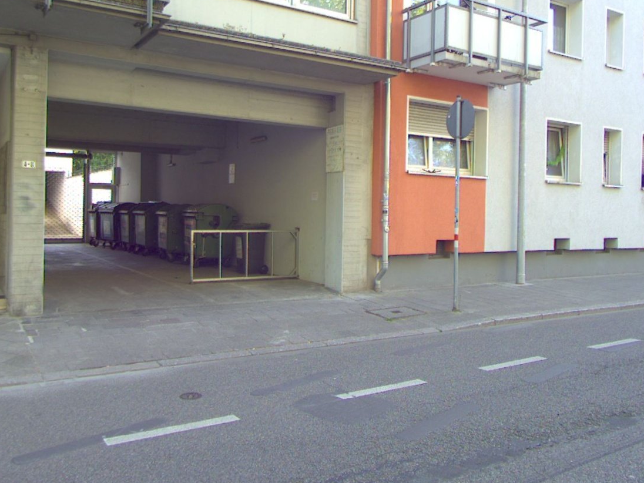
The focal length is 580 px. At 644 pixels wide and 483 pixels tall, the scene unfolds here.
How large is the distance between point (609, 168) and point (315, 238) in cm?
819

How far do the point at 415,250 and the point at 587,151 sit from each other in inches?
221

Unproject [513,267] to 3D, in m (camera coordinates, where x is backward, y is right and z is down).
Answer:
(-12.29, 3.92, 0.50)

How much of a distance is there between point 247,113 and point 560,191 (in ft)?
25.2

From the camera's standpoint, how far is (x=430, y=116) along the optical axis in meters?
11.4

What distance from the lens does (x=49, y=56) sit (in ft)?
25.3

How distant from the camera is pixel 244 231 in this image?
36.4 feet

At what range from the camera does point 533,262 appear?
43.3ft

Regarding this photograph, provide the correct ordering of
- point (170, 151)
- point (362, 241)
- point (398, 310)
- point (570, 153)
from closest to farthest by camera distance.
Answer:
1. point (398, 310)
2. point (362, 241)
3. point (570, 153)
4. point (170, 151)

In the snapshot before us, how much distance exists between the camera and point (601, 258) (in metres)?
14.7

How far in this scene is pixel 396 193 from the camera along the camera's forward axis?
1060 centimetres

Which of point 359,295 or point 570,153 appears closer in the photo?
point 359,295

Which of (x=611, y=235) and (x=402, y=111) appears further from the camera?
(x=611, y=235)

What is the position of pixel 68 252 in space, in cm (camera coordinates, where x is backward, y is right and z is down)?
(-1477, -666, 30)

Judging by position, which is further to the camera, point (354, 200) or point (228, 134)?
point (228, 134)

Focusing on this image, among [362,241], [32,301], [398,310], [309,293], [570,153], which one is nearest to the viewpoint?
[32,301]

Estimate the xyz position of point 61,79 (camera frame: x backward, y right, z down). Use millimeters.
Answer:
(-7861, -3704, -2202)

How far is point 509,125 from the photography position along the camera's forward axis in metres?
12.3

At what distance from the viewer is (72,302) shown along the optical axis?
7.79 m

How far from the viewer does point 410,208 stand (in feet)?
35.4

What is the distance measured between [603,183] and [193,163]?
1044 cm

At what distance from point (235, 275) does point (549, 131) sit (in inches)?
323

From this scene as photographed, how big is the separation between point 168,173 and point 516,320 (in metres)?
12.1
